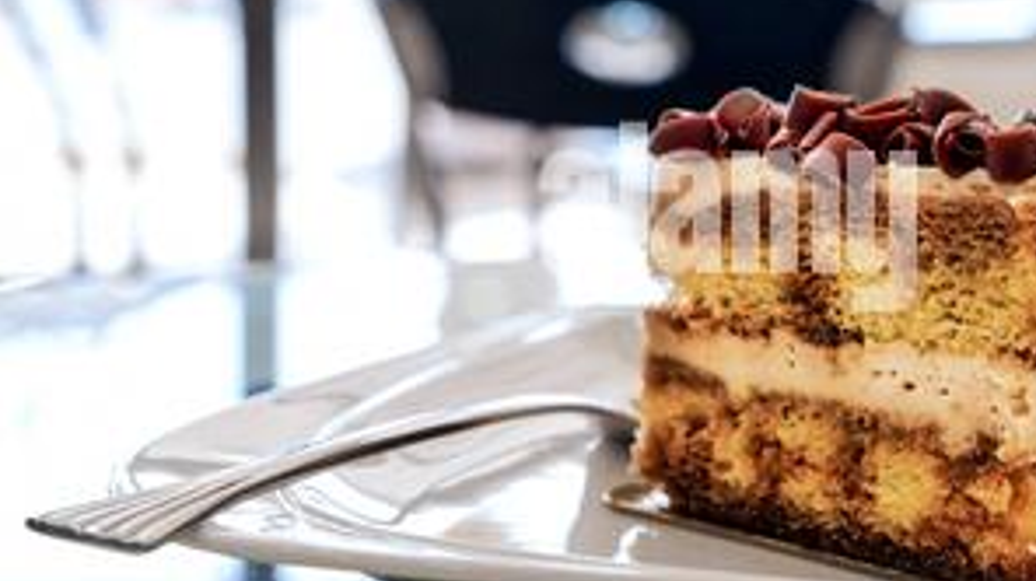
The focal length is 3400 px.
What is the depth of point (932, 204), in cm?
59.5
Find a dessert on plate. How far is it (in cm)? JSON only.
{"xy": [950, 341], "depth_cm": 59.7}
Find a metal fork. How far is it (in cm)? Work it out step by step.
Pixel: (288, 467)
Edges: (36, 530), (624, 411)
Size in pixels = sqrt((624 - 36)**2 + (530 - 411)**2) = 600 px
Actual size ~ 9.7 cm
Depth = focal length * actual size / size in pixels = 3400 * 9.7 / 600 = 55.0 cm
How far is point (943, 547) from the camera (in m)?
0.59
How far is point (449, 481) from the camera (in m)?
0.63
